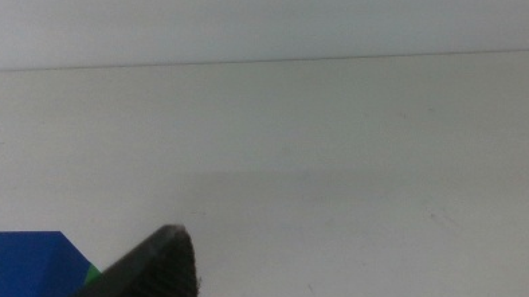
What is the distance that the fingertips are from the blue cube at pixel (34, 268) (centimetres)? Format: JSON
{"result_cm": 38.5}
